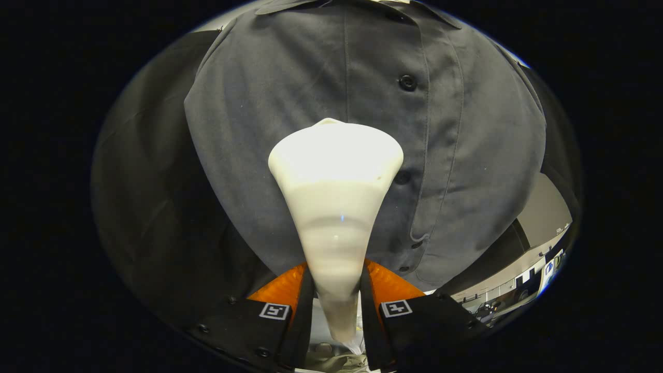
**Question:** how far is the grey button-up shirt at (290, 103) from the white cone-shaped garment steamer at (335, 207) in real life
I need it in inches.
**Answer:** 4 inches

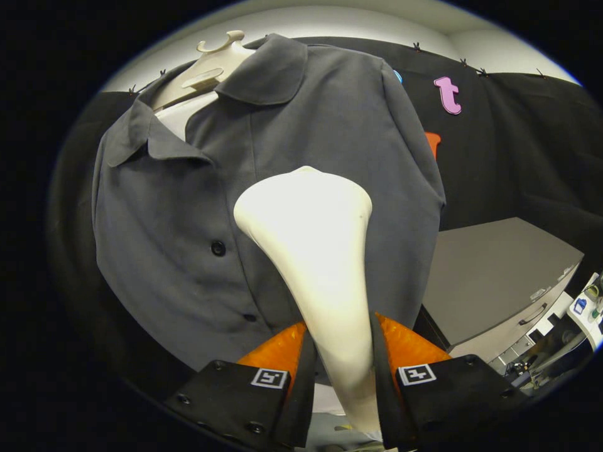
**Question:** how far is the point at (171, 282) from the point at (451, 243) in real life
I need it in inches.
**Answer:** 20 inches

